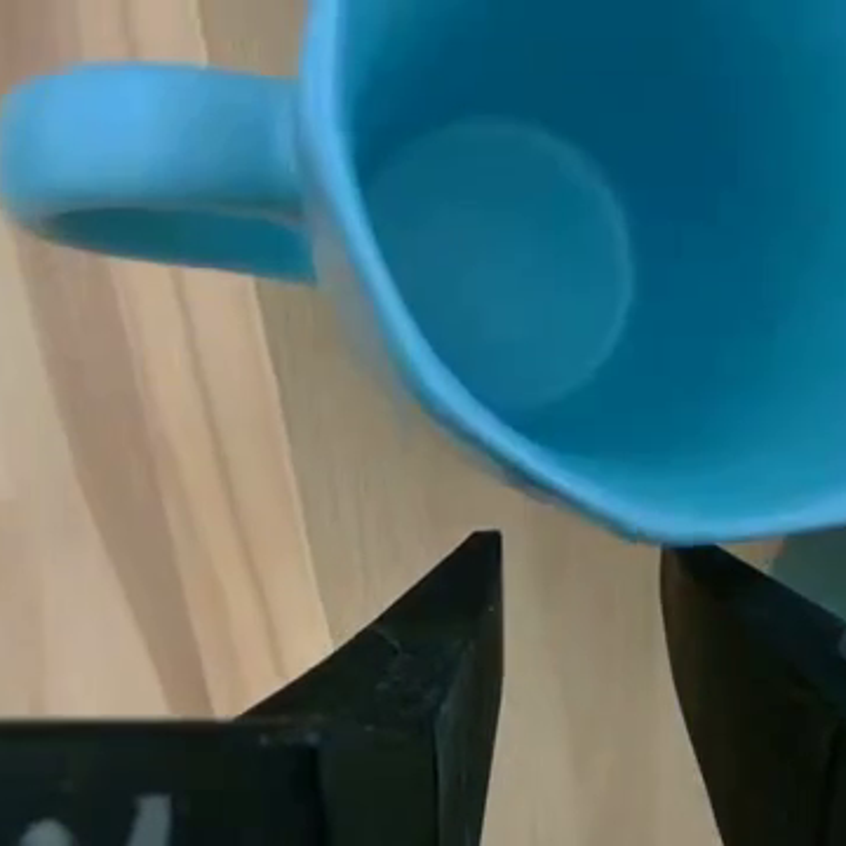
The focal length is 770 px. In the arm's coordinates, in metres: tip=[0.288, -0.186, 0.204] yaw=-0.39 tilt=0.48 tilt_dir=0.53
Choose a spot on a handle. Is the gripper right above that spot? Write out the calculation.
Handle: at (144, 149)
Spot straight below the gripper: (387, 483)
Offset right in the picture ≈ -0.056 m
Offset up in the picture ≈ 0.044 m
Picture right, in the arm's axes = (cos(yaw), sin(yaw)) = (cos(-0.39), sin(-0.39)) = (0.925, -0.380)
Picture up, in the arm's axes = (-sin(yaw), cos(yaw)) = (0.380, 0.925)
Move = offset right · picture right + offset up · picture up = -0.056 · (0.925, -0.380) + 0.044 · (0.380, 0.925) = (-0.035, 0.062) m
Goal = tip + move = (0.288, -0.186) + (-0.035, 0.062) = (0.253, -0.124) m
Distance to move = √((-0.035)² + 0.062²) = 0.071 m
Lined up (within 0.02 m)? 0.071 ≥ 0.02, so no
